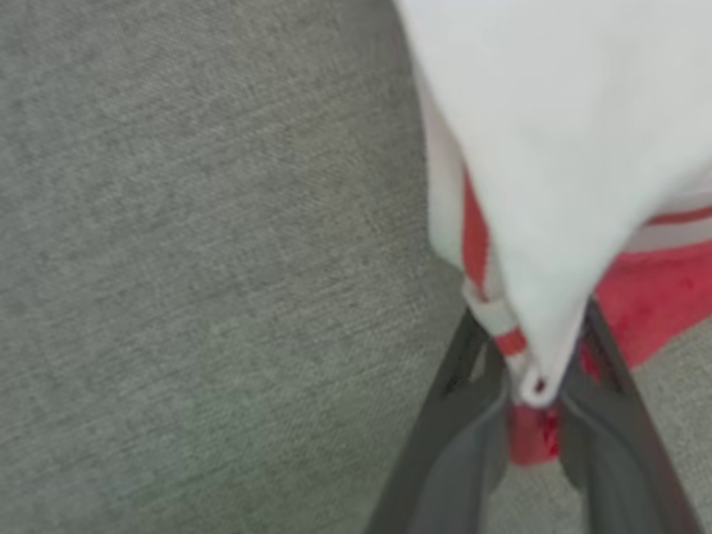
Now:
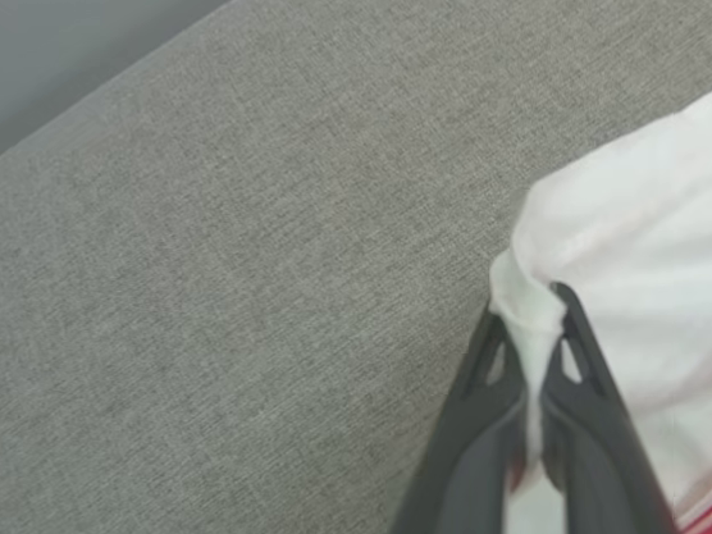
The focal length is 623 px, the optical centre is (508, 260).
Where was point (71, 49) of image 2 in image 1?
out of view
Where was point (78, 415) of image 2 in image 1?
out of view
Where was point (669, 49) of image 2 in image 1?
out of view
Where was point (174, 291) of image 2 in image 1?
out of view
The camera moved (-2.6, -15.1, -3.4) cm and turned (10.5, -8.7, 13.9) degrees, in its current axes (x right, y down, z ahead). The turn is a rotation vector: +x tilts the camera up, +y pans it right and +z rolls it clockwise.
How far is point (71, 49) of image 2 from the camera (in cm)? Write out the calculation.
Match in image 1: out of view, so can't triangulate
Depth by eye ≈ 42.5 cm
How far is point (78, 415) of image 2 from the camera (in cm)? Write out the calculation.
Match in image 1: out of view, so can't triangulate
Depth by eye ≈ 18.8 cm
